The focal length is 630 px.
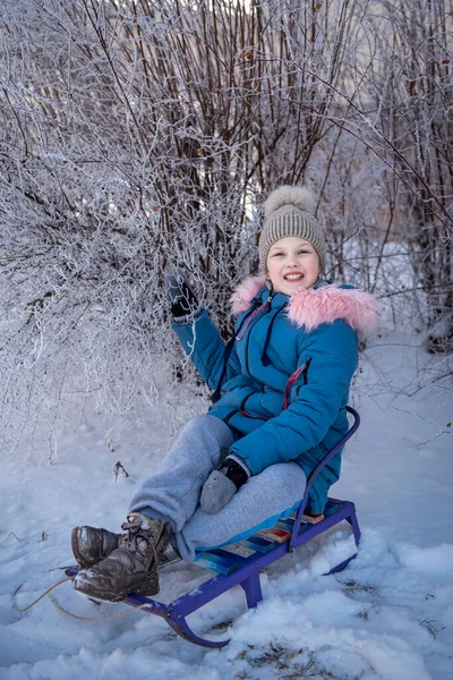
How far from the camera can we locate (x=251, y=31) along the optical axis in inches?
119

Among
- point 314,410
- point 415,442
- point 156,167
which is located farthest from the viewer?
point 415,442

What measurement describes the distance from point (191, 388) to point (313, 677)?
6.30ft

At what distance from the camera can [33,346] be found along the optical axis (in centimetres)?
304

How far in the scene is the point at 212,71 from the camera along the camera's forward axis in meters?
3.07

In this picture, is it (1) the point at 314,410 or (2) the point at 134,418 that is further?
(2) the point at 134,418

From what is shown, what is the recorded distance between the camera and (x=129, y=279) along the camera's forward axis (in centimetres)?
301

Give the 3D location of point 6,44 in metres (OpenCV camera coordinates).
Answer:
(-0.97, -1.30, 2.81)

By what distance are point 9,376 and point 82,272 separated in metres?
0.58

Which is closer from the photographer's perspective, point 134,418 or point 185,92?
point 185,92

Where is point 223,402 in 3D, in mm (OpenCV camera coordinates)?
(-11, 247, 2498)

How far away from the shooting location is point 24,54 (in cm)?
302

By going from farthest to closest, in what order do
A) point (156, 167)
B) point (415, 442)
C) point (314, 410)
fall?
point (415, 442) > point (156, 167) > point (314, 410)

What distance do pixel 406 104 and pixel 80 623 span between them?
3051mm

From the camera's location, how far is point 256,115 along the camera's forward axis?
3180 millimetres

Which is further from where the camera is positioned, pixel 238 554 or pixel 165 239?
pixel 165 239

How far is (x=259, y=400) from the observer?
7.86 ft

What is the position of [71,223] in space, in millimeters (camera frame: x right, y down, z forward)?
(-721, -541, 2961)

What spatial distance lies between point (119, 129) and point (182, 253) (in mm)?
751

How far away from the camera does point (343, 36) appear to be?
10.2 ft

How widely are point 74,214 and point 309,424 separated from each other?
160 centimetres

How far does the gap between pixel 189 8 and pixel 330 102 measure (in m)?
0.84

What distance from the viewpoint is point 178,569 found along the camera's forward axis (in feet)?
7.52
